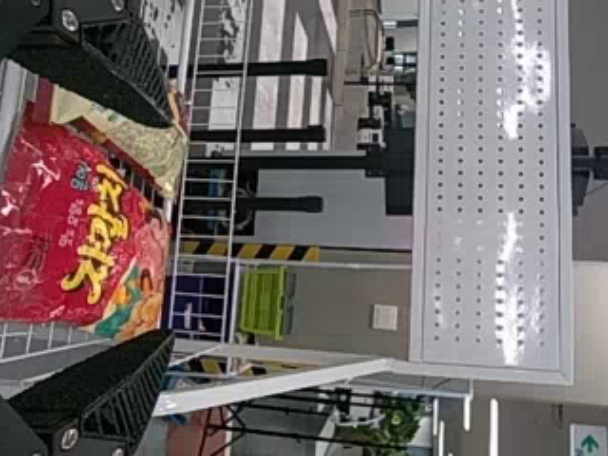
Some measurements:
**Question:** Point 398,29 — depth? Answer in cm. No need to be exact. Don't use digits.
**Answer:** one thousand eight centimetres

**Question:** Point 536,266 — depth? Answer in cm. No need to be exact. Don't use digits.
**Answer:** forty-nine centimetres

**Question:** Point 578,236 — depth? Answer in cm. No need to be exact. Don't use digits.
**Answer:** two hundred sixty-one centimetres

**Question:** Point 97,118 — depth? Answer in cm. No need to be exact. Don't use digits.
**Answer:** forty centimetres

**Question:** Point 563,166 — depth? Answer in cm. No need to be exact. Don't use digits.
**Answer:** forty-nine centimetres

**Question:** Point 141,202 — depth? Answer in cm. No need to be exact. Don't use digits.
**Answer:** forty-six centimetres

**Question:** what depth is point 272,242 at
Answer in cm. No need to be exact. Don't use digits.
**Answer:** two hundred thirty-five centimetres

